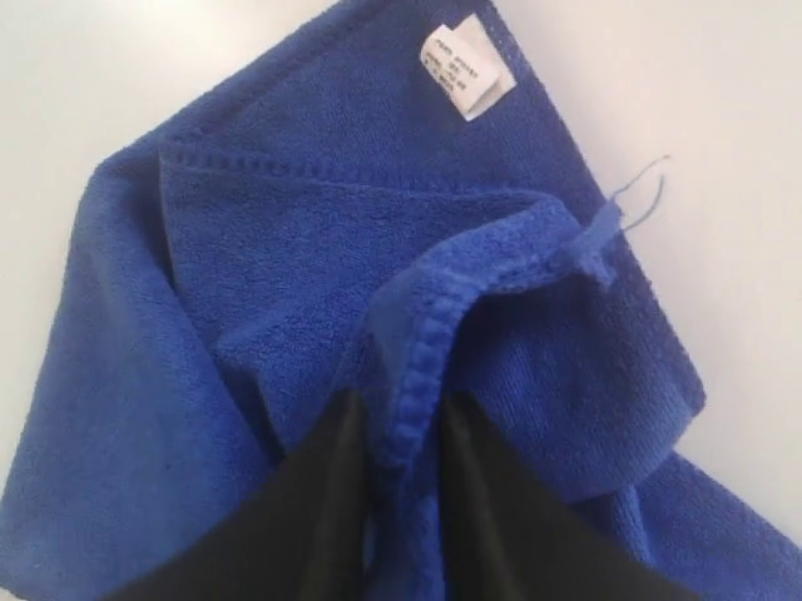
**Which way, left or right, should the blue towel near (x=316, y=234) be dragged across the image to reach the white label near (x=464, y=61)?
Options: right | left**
right

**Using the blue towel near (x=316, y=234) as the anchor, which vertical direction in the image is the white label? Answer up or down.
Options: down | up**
up

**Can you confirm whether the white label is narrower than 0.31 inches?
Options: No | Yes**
No

